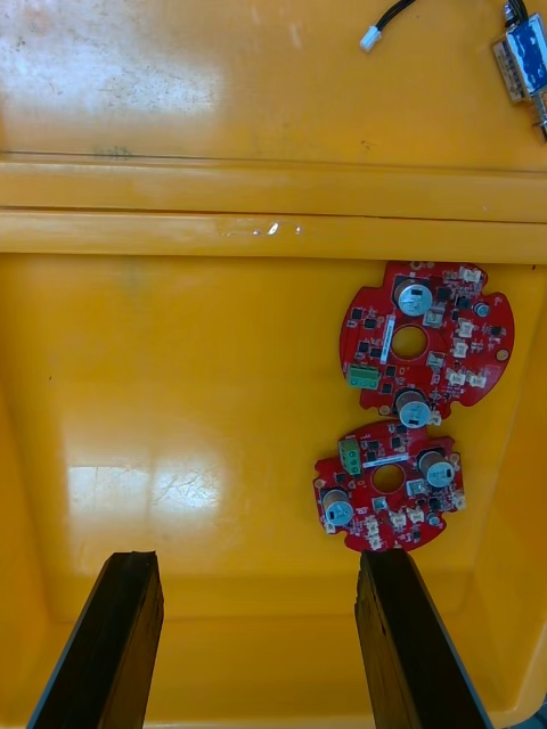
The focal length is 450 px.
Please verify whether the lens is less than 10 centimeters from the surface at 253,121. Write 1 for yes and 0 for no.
0
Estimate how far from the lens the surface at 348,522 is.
About 0.264 meters from the camera.
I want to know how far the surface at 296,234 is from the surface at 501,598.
roughly 0.278 meters
